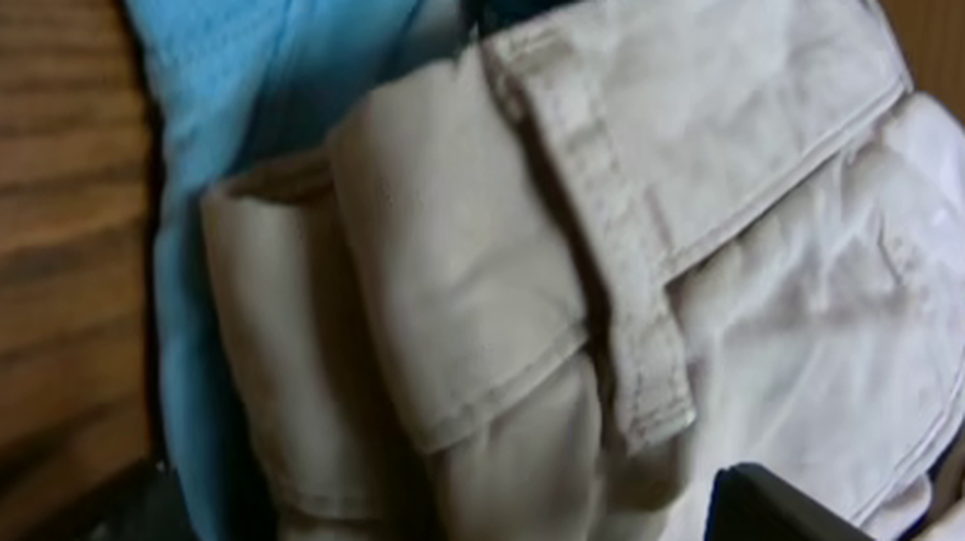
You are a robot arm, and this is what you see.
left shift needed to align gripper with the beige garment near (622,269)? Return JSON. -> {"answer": false}
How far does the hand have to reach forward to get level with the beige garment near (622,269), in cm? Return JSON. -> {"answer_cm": 1.2}
